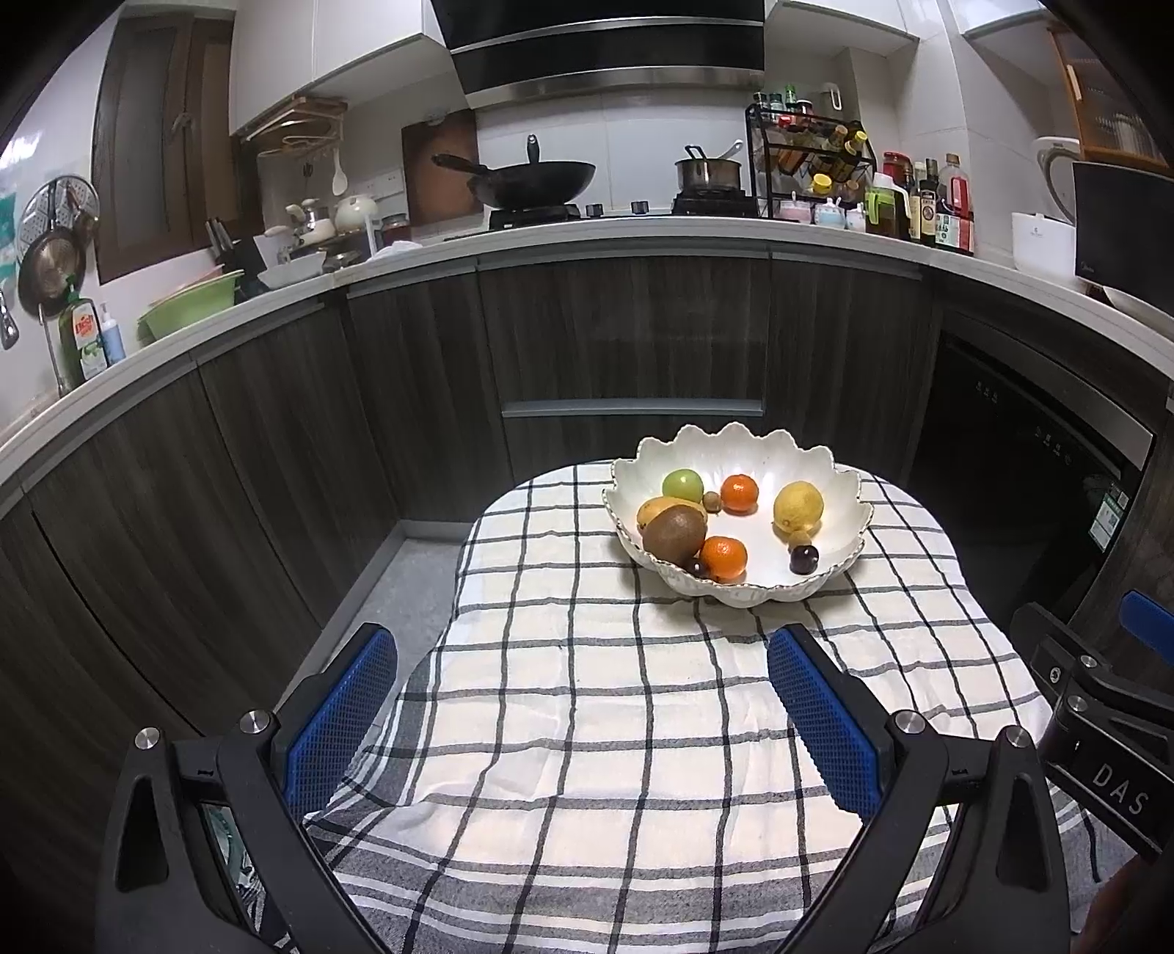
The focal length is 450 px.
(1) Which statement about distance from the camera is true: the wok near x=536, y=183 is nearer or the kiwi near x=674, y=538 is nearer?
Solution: The kiwi is nearer
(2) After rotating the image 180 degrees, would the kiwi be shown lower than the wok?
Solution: No
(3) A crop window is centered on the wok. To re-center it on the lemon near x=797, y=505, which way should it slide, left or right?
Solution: Right
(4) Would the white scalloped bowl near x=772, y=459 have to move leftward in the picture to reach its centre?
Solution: Yes
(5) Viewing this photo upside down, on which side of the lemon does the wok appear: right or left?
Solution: Right
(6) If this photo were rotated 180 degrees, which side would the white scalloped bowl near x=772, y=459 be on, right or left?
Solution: Left
